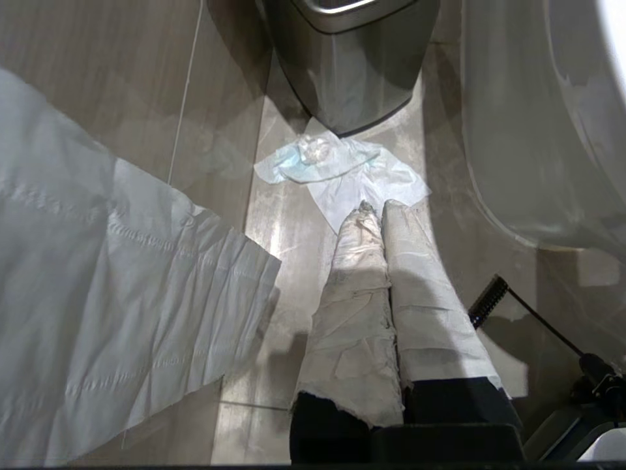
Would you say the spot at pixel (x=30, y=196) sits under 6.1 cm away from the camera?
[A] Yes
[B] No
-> [B]
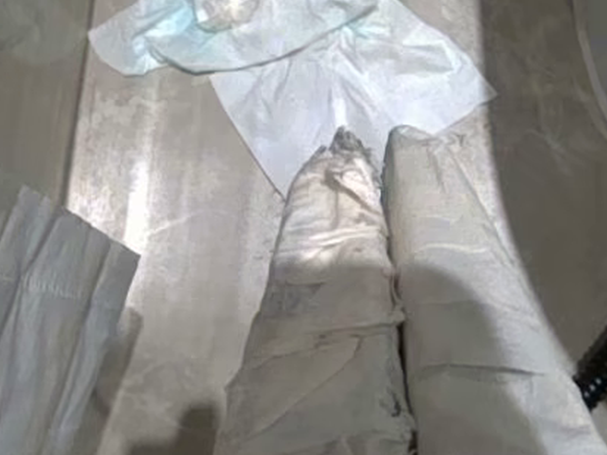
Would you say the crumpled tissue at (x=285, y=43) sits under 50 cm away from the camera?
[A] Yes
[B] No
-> [B]
